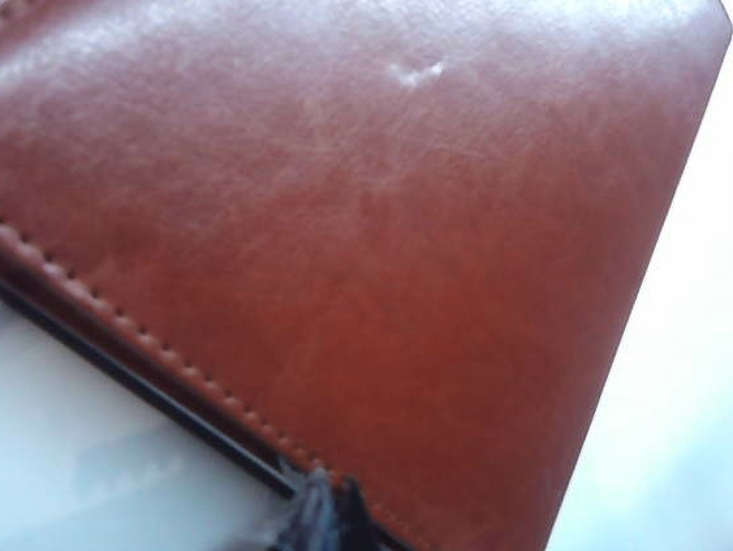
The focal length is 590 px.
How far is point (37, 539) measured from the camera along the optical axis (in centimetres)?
11.4

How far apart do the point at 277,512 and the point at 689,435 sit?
0.201 meters

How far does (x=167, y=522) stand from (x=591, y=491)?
0.153 meters

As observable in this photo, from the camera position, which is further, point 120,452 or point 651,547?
point 651,547

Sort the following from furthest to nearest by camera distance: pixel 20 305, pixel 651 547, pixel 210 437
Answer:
pixel 651 547
pixel 210 437
pixel 20 305

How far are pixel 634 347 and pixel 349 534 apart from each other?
0.191 metres

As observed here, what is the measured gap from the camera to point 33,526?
0.371 ft

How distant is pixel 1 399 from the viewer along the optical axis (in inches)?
4.39

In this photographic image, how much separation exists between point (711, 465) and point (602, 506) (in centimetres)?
8.9

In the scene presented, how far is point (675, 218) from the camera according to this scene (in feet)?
0.871

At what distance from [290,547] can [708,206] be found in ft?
0.926

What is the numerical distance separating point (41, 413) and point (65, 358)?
0.011 meters

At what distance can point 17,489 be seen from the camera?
0.368 feet

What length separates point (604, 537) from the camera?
21.7cm

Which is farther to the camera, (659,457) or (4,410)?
(659,457)

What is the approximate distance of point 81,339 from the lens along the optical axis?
4.57 inches

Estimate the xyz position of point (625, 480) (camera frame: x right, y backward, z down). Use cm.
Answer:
(10.0, -22.7, 7.9)

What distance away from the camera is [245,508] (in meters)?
0.137

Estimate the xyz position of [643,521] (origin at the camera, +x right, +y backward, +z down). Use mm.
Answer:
(109, -232, 97)

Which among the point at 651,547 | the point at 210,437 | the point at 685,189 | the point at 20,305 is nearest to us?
the point at 20,305

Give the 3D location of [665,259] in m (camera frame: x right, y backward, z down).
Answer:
(0.133, -0.258, -0.007)

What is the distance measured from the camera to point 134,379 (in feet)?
0.400
